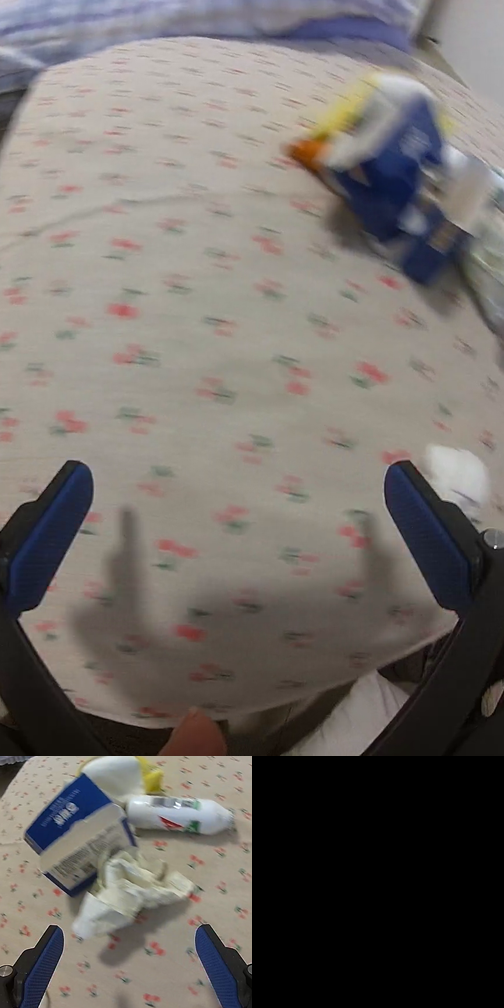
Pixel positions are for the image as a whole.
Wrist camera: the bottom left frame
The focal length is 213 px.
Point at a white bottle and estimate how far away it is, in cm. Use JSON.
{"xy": [180, 814], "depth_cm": 20.9}
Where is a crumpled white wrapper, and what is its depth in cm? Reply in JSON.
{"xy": [132, 888], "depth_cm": 16.7}
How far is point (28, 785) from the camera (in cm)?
38.0
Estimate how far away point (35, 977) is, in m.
0.075
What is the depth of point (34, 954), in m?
0.084
